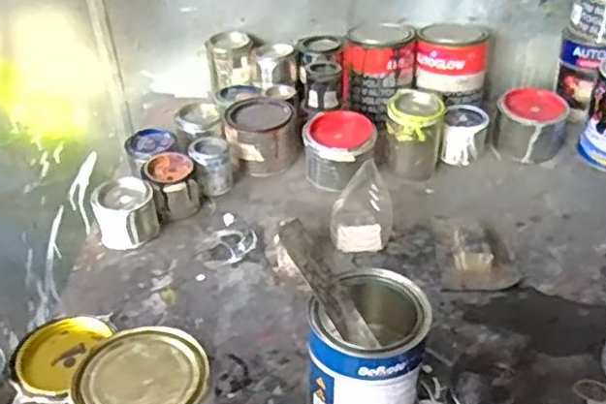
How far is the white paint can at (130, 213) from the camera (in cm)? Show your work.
Endpoints: (118, 178), (135, 248)
Actual span ≈ 9.1 cm
Span in pixels = √((135 − 118)² + (248 − 178)²) = 72 px
Focal length ≈ 670 px
Depth = focal length × actual span ÷ span in pixels = 670 × 9.1 ÷ 72 = 84.7 cm
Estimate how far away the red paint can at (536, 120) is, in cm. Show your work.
Endpoints: (531, 87), (531, 163)
Actual span ≈ 11.3 cm
Span in pixels = 163 − 87 = 76 px
Depth = focal length × actual span ÷ span in pixels = 670 × 11.3 ÷ 76 = 99.6 cm
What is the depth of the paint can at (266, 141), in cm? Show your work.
Endpoints: (261, 96), (261, 177)
Actual span ≈ 11.6 cm
Span in pixels = 177 − 96 = 81 px
Depth = focal length × actual span ÷ span in pixels = 670 × 11.6 ÷ 81 = 96.0 cm
